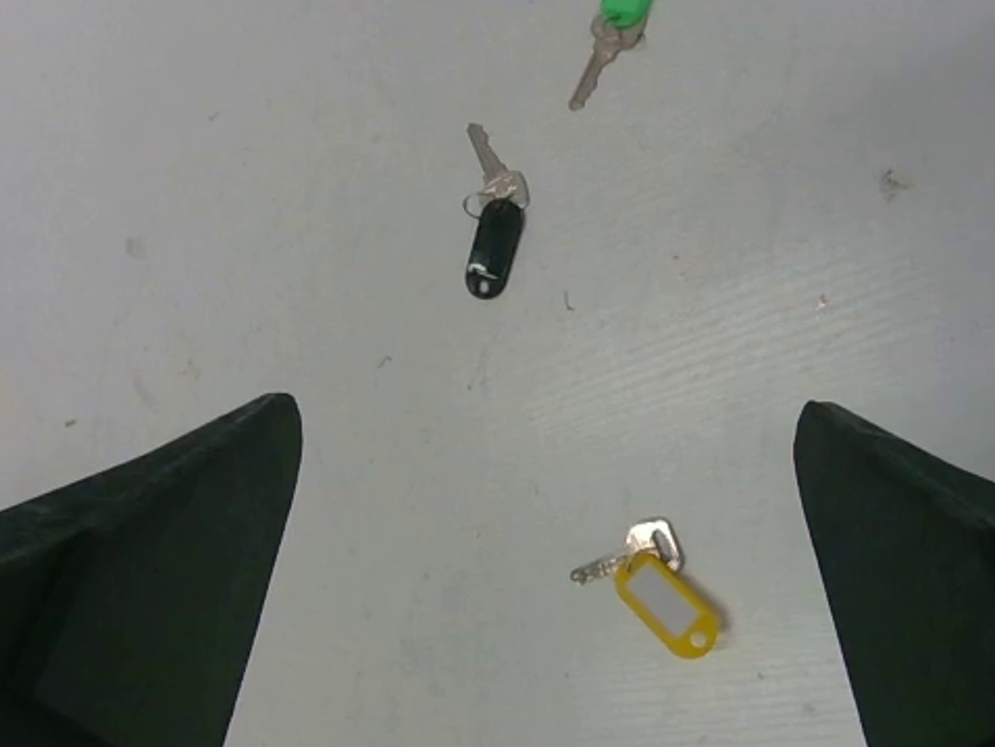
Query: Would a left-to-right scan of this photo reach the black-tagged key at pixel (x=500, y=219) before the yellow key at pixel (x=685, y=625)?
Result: Yes.
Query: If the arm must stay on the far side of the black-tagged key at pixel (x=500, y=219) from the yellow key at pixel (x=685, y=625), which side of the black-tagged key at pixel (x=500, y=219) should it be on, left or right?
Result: Left.
